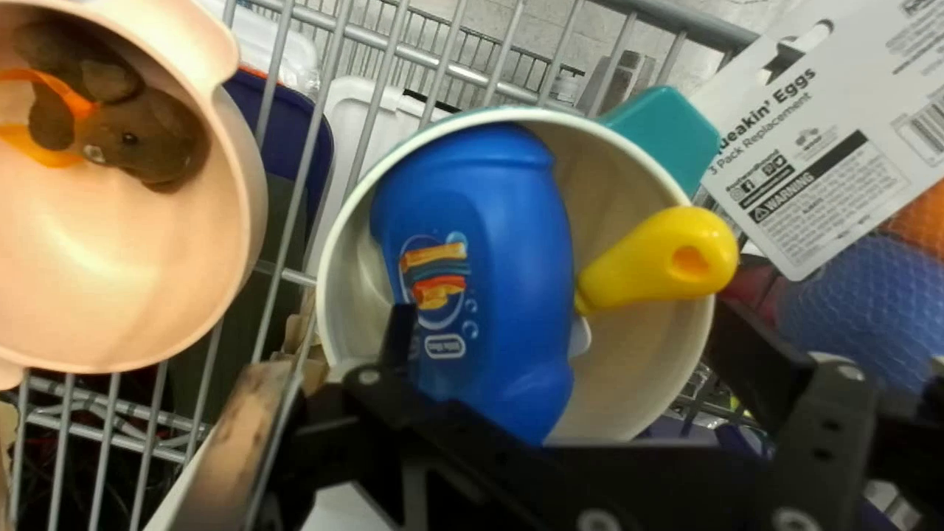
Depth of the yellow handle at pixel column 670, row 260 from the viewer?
151 mm.

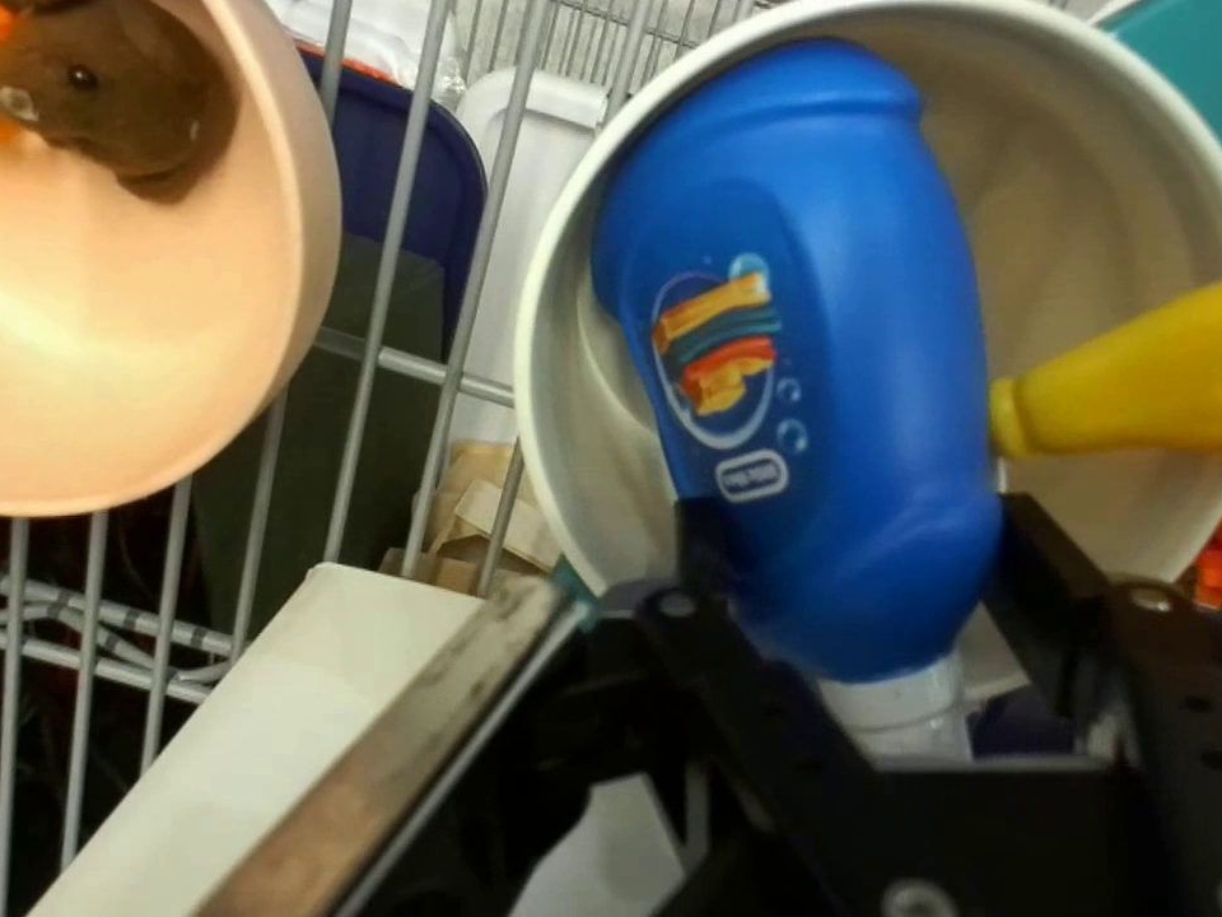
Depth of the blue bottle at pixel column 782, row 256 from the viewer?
144 mm.

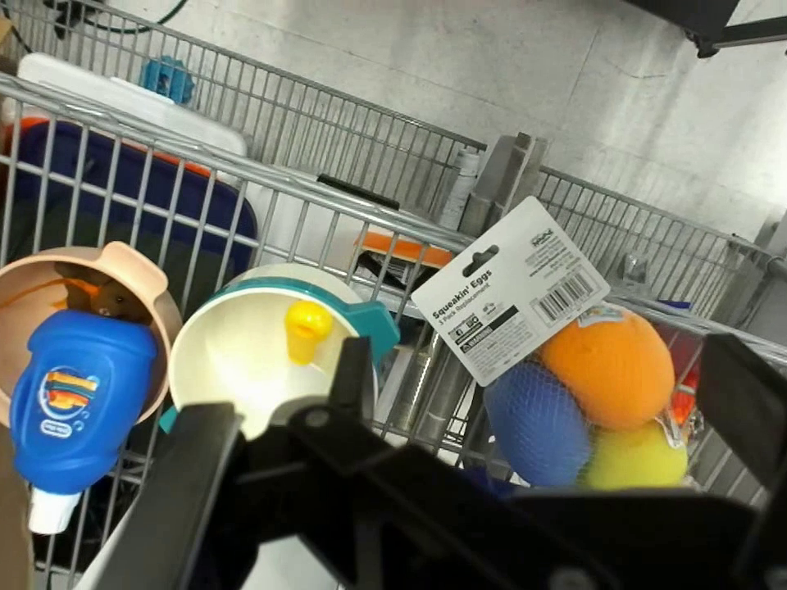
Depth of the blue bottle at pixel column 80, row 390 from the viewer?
337 mm.

